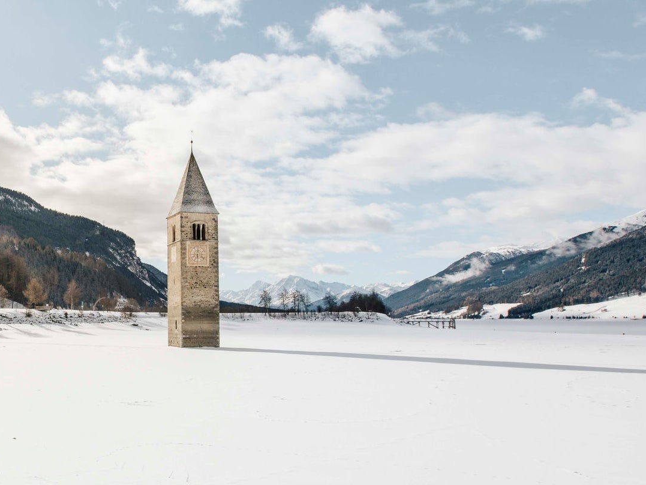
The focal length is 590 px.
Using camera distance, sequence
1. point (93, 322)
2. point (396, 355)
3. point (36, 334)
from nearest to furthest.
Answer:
point (396, 355), point (36, 334), point (93, 322)

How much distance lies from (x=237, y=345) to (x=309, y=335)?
60.6 ft

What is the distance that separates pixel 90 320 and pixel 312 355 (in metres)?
51.3

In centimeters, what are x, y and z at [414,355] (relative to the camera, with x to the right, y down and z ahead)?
(575, 705, 3707)

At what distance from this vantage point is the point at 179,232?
150ft

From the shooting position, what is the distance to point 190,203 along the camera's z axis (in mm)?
46287

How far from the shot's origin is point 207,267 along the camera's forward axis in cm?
4544

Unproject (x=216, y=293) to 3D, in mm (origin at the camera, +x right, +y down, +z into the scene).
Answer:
(-8238, 3983, 46579)

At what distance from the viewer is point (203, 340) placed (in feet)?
146

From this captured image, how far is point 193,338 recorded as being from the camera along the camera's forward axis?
1741 inches

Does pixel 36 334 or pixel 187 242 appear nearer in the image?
pixel 187 242

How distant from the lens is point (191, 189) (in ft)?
154

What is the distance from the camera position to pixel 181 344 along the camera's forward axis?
144ft

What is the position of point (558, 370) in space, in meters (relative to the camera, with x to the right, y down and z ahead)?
(10.76, 5.86, 26.79)

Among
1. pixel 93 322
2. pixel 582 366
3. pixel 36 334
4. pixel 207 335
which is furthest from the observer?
pixel 93 322

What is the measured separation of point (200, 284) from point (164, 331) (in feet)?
97.0

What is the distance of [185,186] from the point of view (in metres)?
46.9

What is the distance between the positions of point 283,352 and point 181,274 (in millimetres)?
11397

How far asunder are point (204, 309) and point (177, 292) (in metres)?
2.41

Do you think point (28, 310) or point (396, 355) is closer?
point (396, 355)

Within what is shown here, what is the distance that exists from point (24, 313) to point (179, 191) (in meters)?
38.5

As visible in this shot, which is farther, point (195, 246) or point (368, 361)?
point (195, 246)

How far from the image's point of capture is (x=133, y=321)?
80.1 m
